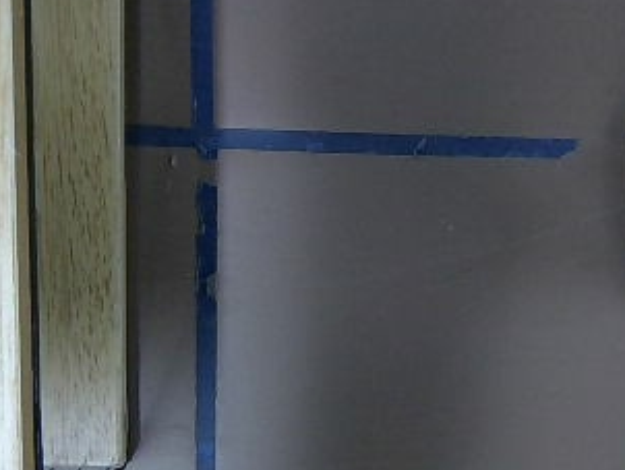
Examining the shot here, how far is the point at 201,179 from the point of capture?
1.570ft

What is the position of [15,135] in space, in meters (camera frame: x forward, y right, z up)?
(0.304, -0.088, 0.029)

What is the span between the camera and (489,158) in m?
0.478

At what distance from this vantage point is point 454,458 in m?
0.490

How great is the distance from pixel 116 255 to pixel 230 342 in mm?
69

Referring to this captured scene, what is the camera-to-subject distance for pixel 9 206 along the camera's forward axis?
305 mm

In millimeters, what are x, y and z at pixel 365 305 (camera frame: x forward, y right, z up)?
(484, 27, -36)

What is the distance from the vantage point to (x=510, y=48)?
0.474m

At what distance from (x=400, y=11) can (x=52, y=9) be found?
161mm

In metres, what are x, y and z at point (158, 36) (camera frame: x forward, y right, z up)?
(0.474, -0.072, 0.094)

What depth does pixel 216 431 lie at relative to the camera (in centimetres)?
48.8

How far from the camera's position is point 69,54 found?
0.464m

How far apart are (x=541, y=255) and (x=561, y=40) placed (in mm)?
108

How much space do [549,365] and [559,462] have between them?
0.175 feet

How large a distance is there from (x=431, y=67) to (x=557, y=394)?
7.09 inches

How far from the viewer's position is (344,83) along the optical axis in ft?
1.561

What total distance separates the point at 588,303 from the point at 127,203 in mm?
236

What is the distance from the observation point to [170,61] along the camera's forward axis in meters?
0.475
